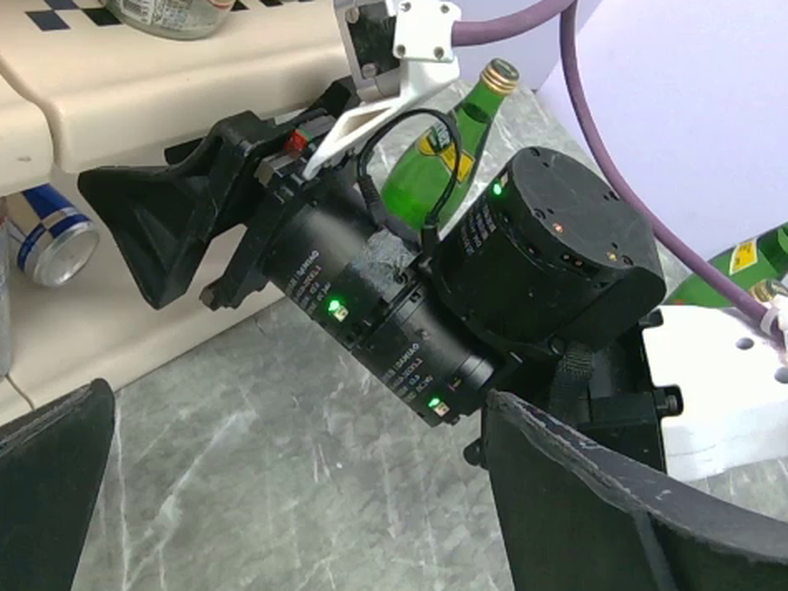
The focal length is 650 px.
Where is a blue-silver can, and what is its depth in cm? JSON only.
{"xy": [53, 238], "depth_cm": 38.4}
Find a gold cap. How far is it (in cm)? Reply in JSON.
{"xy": [500, 73], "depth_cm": 48.4}
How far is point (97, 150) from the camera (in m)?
0.232
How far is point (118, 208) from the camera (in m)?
0.303
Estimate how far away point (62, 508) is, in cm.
12.1
